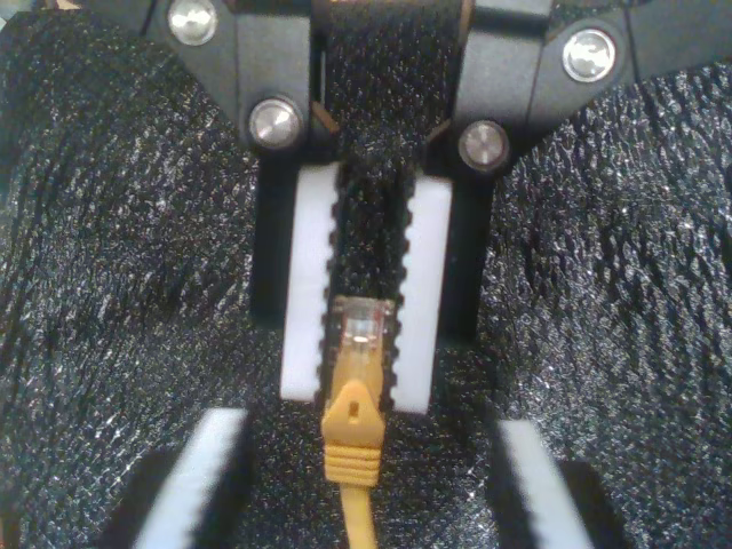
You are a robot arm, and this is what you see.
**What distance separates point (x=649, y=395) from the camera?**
Approx. 38.2 centimeters

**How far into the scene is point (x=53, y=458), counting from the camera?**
Approx. 40.7 centimeters

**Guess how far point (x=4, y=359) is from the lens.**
Approx. 41.6 centimeters

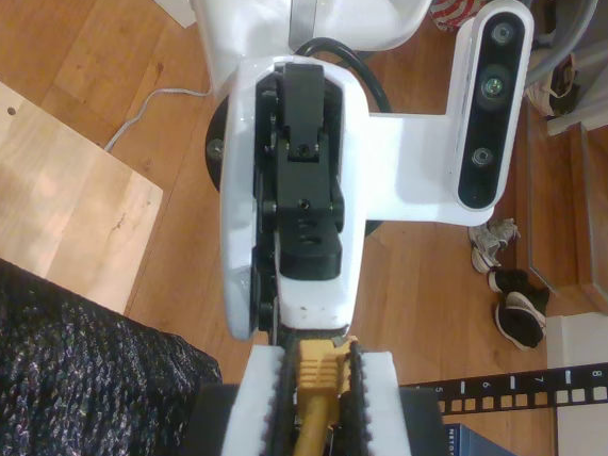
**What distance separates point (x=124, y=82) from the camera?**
Approx. 166.9 centimeters

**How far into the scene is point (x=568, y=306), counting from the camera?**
Approx. 320.8 centimeters

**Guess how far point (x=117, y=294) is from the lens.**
Approx. 67.3 centimeters

